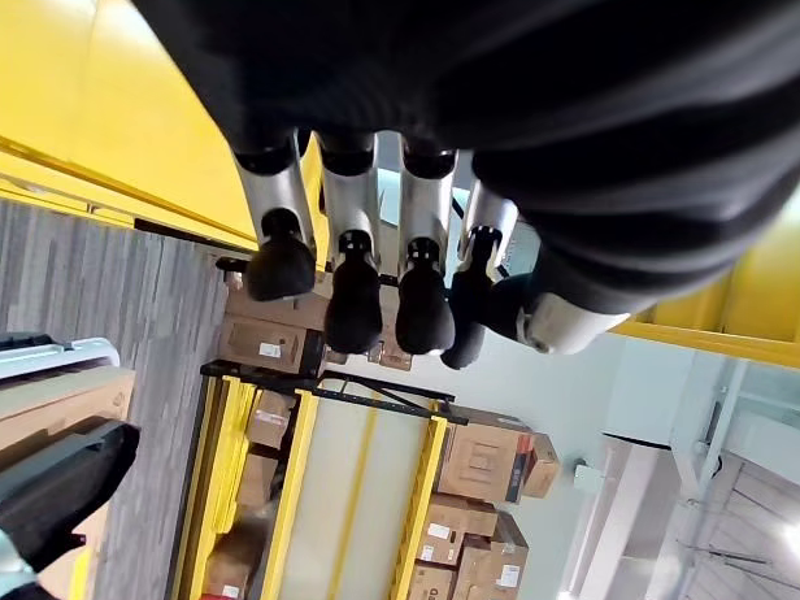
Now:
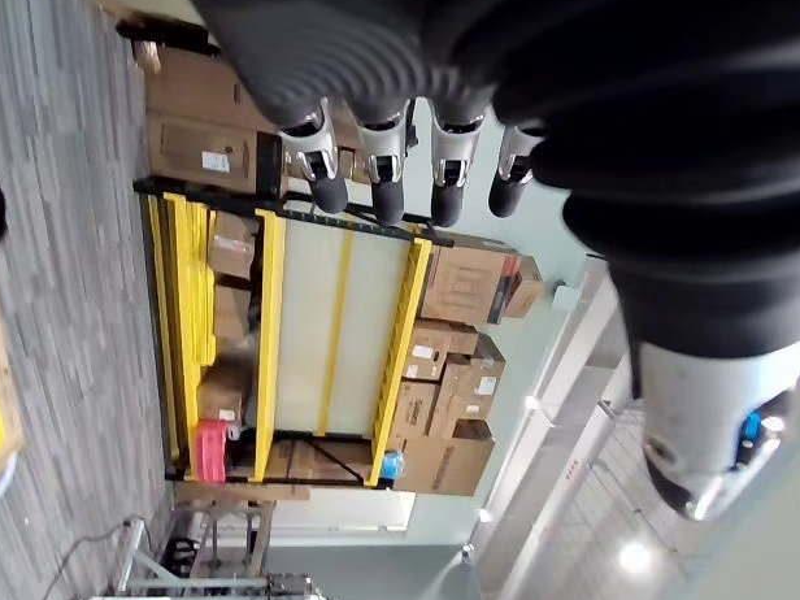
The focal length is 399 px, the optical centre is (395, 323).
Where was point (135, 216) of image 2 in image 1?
[195, 393]
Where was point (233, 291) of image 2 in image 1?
[262, 459]
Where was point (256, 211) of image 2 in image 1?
[295, 390]
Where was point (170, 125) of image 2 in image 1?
[240, 324]
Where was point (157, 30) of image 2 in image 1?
[243, 264]
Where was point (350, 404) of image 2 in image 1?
[359, 585]
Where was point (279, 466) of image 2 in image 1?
out of view
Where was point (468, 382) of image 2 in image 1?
[488, 570]
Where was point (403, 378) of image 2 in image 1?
[417, 560]
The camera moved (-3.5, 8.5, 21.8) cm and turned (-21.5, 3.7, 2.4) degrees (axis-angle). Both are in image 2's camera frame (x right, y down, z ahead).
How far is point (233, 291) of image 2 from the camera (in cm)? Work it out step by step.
Match in image 1: (262, 459)
Lens distortion: small
Corrected for the turn = (262, 459) rotated by (21.5, -3.7, -2.4) degrees = (243, 311)
Parallax in y = 311 - 291 = 20 px
Pixels from centre = 311 - 323 = -12 px
Depth = (focal length × move down - pixels from centre × move ahead) / parallax = (399 × 8.5 - (-12) × 21.8) / 20 = (3391.5 - (-261.6)) / 20 = 3653.1 / 20 = 182.7 cm
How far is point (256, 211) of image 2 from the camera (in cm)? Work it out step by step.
Match in image 1: (295, 390)
Lens distortion: small
Corrected for the turn = (295, 390) rotated by (21.5, -3.7, -2.4) degrees = (266, 243)
Parallax in y = 243 - 211 = 32 px
Pixels from centre = 243 - 323 = -80 px
Depth = (focal length × move down - pixels from centre × move ahead) / parallax = (399 × 8.5 - (-80) × 21.8) / 32 = (3391.5 - (-1744)) / 32 = 5135.5 / 32 = 160.5 cm
